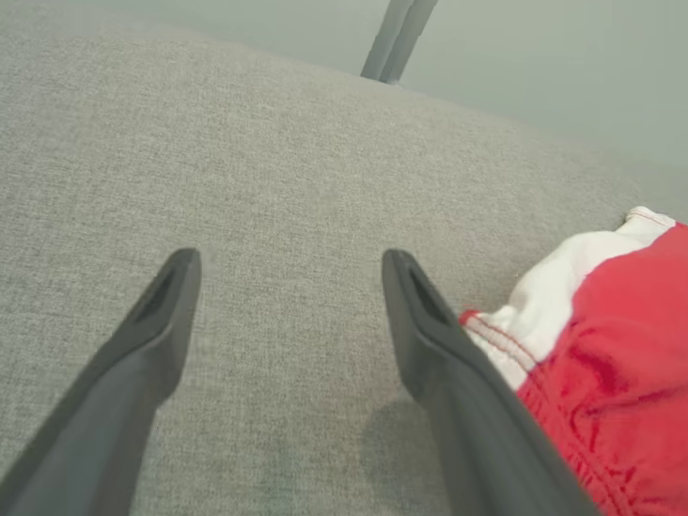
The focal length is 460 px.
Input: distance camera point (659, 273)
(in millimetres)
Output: 235 mm
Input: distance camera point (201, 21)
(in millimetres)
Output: 618 mm
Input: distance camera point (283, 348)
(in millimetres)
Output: 182 mm
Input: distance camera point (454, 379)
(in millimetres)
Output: 79 mm
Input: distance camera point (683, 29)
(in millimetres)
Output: 741 mm
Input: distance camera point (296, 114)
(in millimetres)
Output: 301 mm
